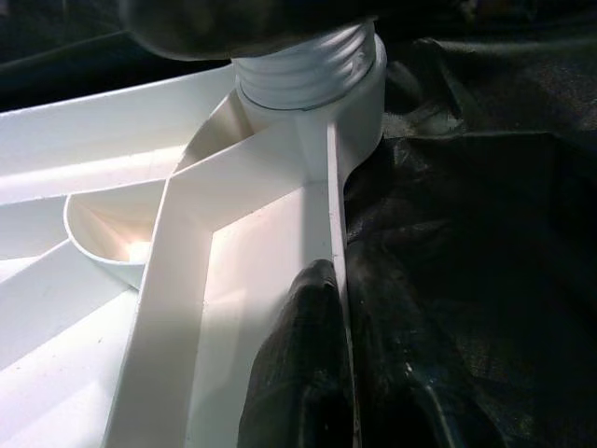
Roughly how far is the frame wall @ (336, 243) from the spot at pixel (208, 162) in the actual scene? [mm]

71 mm

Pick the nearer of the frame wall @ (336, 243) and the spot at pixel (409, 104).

That would be the frame wall @ (336, 243).

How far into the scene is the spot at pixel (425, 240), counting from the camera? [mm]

Somewhere near 135 mm.

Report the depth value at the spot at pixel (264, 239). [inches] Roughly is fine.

The spot at pixel (264, 239) sits about 6 in away.

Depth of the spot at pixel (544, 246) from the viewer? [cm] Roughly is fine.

Roughly 13 cm.

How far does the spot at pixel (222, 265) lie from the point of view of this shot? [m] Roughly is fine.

About 0.15 m.

